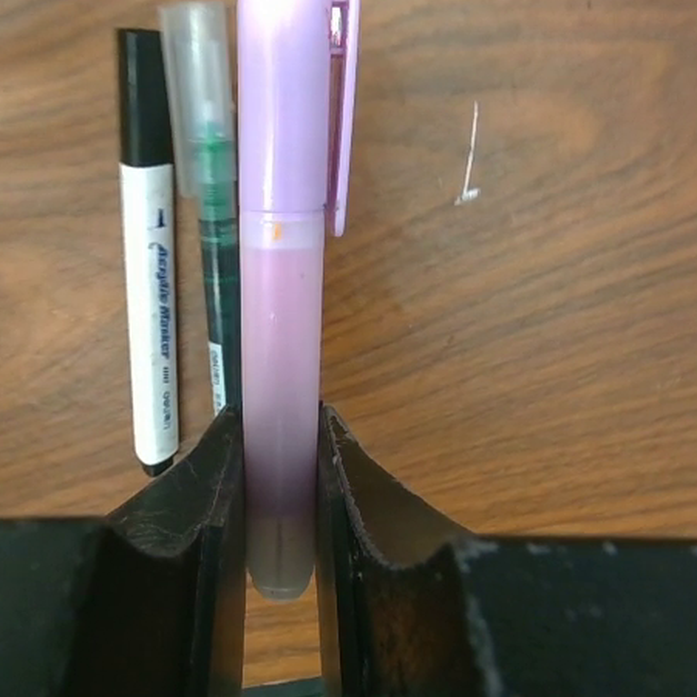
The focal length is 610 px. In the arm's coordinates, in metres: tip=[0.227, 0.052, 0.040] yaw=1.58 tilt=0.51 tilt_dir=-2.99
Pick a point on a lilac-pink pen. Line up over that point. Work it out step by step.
Lilac-pink pen: pixel (297, 30)
Spot straight below the gripper: (281, 417)
Offset right in the image ~ 0.006 m
Offset up in the image ~ 0.082 m
Image right, in the arm's axes = (cos(yaw), sin(yaw)) = (cos(1.58), sin(1.58)) = (-0.009, 1.000)
Image up, in the arm's axes = (-sin(yaw), cos(yaw)) = (-1.000, -0.009)
Move = offset right * image right + offset up * image up = 0.006 * (-0.009, 1.000) + 0.082 * (-1.000, -0.009) = (-0.082, 0.005) m
New position = tip + move = (0.227, 0.052) + (-0.082, 0.005) = (0.145, 0.057) m
Distance to move = sqrt((-0.082)**2 + 0.005**2) = 0.082 m
Lined up before the move (within 0.02 m)? 0.082 >= 0.02, so no
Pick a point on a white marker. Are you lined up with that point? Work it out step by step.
White marker: pixel (146, 133)
Spot straight below the gripper: (281, 417)
Offset right in the image ~ -0.035 m
Offset up in the image ~ 0.065 m
Image right, in the arm's axes = (cos(yaw), sin(yaw)) = (cos(1.58), sin(1.58)) = (-0.009, 1.000)
Image up, in the arm's axes = (-sin(yaw), cos(yaw)) = (-1.000, -0.009)
Move = offset right * image right + offset up * image up = -0.035 * (-0.009, 1.000) + 0.065 * (-1.000, -0.009) = (-0.065, -0.036) m
New position = tip + move = (0.227, 0.052) + (-0.065, -0.036) = (0.162, 0.016) m
Distance to move = sqrt((-0.065)**2 + (-0.036)**2) = 0.074 m
Lined up (within 0.02 m)? 0.074 >= 0.02, so no
